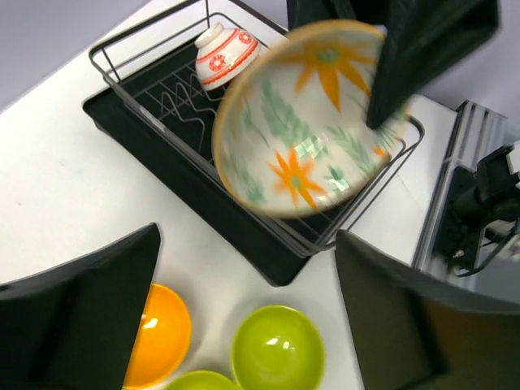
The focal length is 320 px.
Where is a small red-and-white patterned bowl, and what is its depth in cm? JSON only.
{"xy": [226, 55], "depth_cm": 44.7}
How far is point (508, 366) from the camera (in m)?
0.050
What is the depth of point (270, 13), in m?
0.737
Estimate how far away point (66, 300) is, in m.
0.079
